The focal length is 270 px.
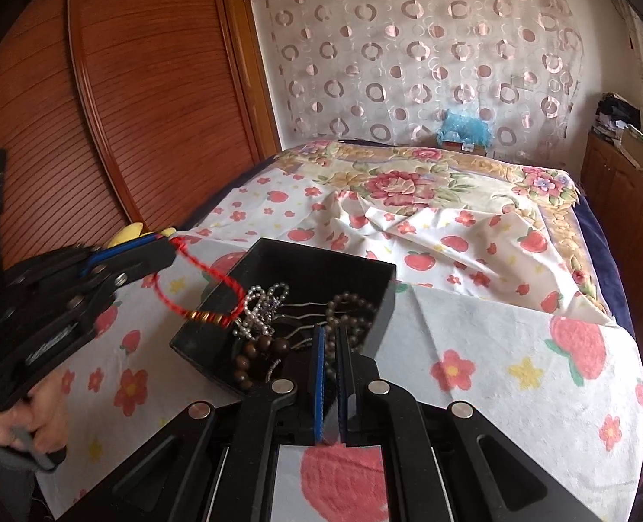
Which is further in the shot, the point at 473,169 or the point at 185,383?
the point at 473,169

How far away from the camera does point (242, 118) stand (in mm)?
1113

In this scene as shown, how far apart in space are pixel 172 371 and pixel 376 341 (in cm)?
19.3

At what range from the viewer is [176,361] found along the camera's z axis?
0.727 feet

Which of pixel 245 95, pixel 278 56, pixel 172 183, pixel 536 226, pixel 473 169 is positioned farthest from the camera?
pixel 278 56

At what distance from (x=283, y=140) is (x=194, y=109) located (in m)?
1.432

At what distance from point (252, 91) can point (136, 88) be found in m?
1.358

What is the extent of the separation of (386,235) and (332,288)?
53.5 cm

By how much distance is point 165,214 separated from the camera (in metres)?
0.868

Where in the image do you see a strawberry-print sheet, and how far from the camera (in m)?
[469,245], 0.651 m

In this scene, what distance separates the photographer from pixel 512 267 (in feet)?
1.686

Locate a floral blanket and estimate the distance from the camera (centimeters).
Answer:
[417, 180], 97.0 centimeters

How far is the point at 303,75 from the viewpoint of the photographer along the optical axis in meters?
1.712

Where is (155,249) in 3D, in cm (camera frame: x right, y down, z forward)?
(-9.4, -0.7, 13.0)

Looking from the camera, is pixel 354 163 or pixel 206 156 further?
pixel 354 163

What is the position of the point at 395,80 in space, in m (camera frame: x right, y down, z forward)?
(0.503, -1.264, 1.491)

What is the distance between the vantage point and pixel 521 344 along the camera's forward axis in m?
0.171

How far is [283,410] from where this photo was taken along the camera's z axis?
72 millimetres

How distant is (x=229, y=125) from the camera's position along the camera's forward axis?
1.051 meters
